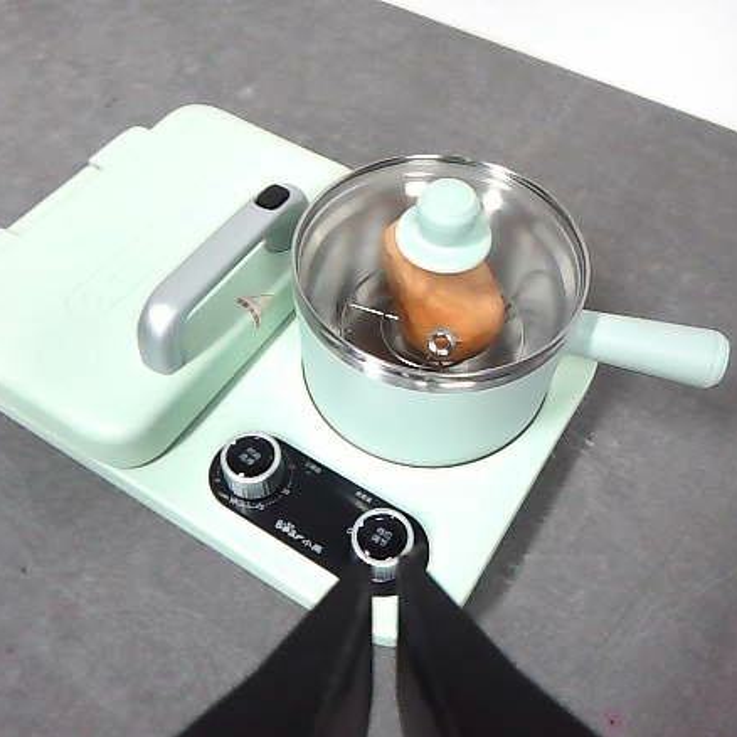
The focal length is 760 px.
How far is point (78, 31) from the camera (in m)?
0.74
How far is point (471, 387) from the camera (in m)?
0.36
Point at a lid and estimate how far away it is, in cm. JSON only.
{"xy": [34, 320], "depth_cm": 43.7}
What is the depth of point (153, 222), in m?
0.48
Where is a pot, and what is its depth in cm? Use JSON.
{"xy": [411, 408], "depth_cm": 38.2}
